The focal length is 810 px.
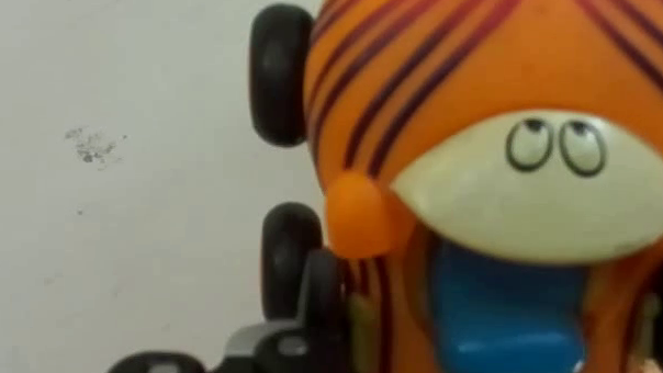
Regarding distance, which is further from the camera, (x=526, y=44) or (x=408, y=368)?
(x=408, y=368)

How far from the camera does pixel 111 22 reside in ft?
0.751

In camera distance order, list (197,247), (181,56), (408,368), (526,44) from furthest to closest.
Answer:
1. (197,247)
2. (181,56)
3. (408,368)
4. (526,44)

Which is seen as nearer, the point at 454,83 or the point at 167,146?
the point at 454,83

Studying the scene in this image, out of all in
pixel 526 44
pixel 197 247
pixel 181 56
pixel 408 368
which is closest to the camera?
pixel 526 44

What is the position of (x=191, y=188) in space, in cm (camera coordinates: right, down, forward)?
(-4.4, 0.0, 25.3)

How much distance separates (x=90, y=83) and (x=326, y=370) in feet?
0.483

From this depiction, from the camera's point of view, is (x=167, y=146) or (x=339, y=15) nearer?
(x=339, y=15)

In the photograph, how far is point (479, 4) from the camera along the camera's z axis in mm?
122

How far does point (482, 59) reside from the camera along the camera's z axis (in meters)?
0.121

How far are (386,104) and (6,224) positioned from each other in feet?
0.513

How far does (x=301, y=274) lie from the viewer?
0.169 meters

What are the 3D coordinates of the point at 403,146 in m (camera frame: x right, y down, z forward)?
(0.011, -0.006, 0.126)

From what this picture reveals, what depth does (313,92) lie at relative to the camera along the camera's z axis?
0.459 feet

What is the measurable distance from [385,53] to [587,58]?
31mm

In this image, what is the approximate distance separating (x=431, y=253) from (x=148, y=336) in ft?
0.506

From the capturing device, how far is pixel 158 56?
23.6 centimetres

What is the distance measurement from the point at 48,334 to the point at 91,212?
0.043 meters

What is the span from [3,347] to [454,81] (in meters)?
0.189

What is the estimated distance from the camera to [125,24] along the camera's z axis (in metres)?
0.230

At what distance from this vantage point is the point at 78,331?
25.8 centimetres

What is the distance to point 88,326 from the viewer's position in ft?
0.849

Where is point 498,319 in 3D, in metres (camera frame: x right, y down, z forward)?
(0.028, 0.023, 0.136)
